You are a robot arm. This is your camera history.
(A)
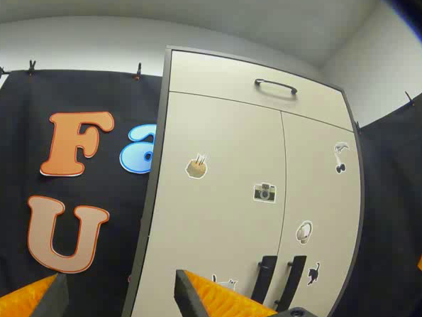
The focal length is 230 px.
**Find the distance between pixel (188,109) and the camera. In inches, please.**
~16.8 inches.

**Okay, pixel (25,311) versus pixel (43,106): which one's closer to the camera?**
Pixel (25,311).

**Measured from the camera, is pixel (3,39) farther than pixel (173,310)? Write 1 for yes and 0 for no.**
1

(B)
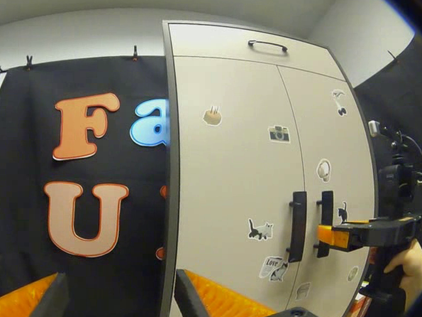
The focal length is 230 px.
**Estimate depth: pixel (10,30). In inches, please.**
~44.9 inches.

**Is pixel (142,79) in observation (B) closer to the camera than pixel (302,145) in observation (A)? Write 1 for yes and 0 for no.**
0

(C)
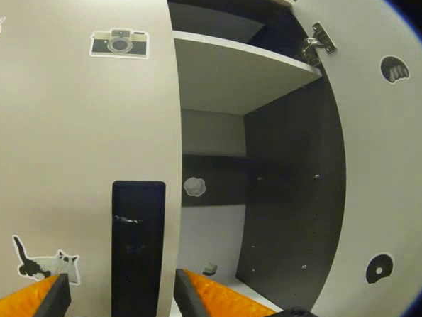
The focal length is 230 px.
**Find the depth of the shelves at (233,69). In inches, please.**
~11.8 inches.

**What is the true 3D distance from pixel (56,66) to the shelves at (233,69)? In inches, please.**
~9.2 inches.

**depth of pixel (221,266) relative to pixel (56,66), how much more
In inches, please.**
~13.0 inches.

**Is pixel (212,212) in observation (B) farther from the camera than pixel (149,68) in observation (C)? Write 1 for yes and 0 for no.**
1

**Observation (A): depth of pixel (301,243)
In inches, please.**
~15.3 inches.

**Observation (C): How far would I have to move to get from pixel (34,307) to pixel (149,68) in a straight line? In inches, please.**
~7.5 inches.

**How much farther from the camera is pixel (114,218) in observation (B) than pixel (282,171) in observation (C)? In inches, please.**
11.3 inches.

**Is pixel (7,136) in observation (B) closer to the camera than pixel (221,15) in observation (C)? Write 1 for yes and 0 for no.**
0

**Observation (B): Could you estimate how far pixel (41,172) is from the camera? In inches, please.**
~25.0 inches.

